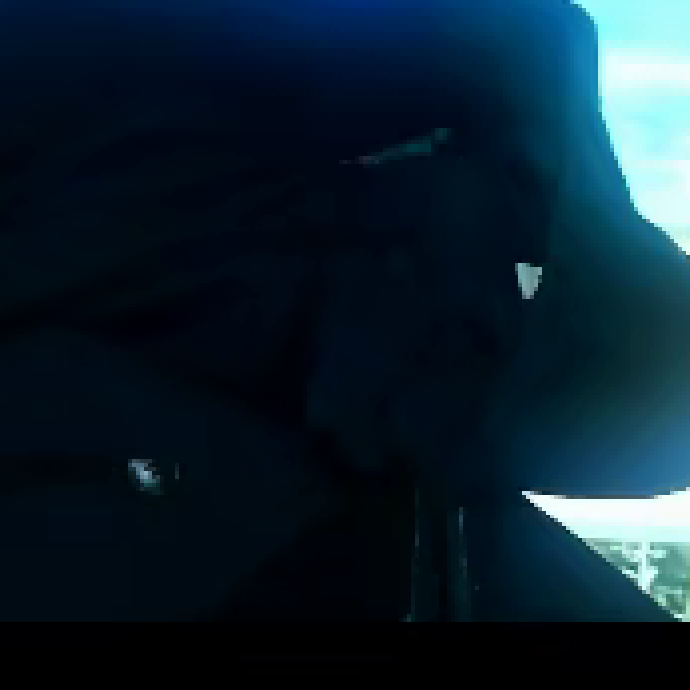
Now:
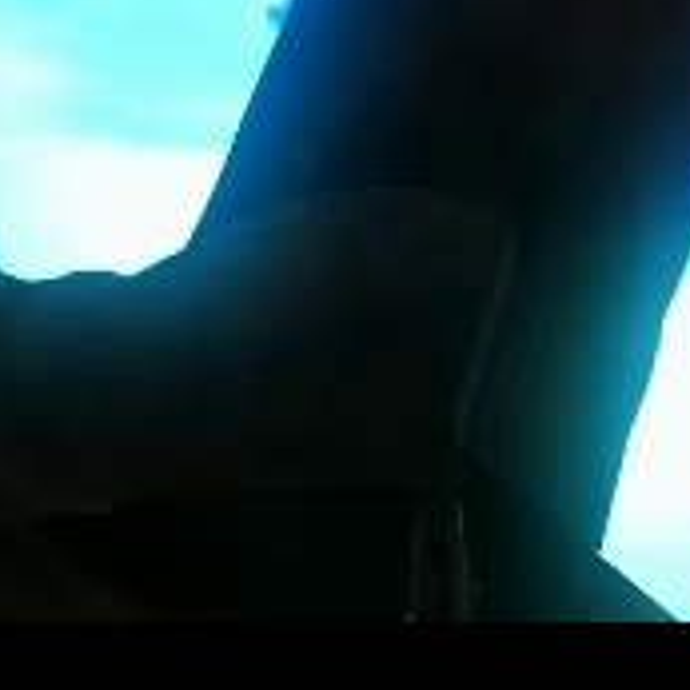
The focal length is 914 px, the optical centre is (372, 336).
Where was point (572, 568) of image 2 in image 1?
on the gripper
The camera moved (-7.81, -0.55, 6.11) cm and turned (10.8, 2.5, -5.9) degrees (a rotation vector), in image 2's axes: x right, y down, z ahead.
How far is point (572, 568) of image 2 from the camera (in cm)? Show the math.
Same point in image 1: it moves with the camera, so can't triangulate
Depth ~ 11.4 cm
